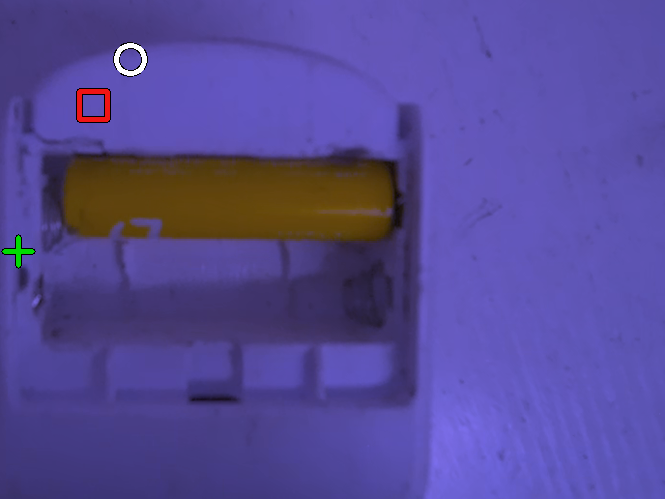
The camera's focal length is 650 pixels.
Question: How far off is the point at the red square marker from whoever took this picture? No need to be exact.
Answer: 74 mm

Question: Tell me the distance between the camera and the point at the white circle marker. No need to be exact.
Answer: 75 mm

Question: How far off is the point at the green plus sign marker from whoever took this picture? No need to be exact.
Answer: 74 mm

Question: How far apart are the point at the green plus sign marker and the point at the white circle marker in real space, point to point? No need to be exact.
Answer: 26 mm

